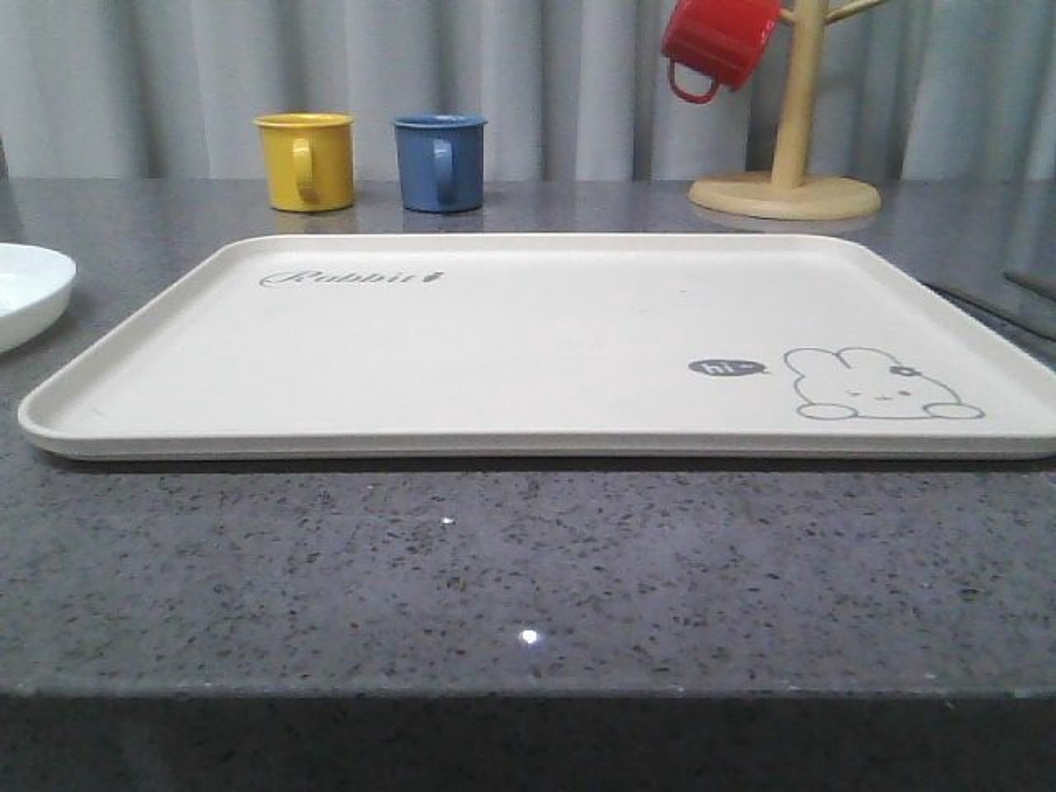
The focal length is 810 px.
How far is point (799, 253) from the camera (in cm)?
50.3
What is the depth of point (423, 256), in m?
0.503
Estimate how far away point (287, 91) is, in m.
0.767
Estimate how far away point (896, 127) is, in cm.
81.5
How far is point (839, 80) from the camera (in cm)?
74.2
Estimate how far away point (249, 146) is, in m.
0.764
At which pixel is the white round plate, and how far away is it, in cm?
(35, 282), 45.0 cm
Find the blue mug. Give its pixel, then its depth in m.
(441, 155), 0.604 m
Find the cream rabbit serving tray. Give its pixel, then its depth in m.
(933, 373), 0.343 m
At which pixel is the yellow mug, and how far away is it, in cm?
(307, 157), 60.5 cm
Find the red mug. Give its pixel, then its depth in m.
(726, 40), 0.605 m
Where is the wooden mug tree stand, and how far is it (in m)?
(789, 193), 0.663 m
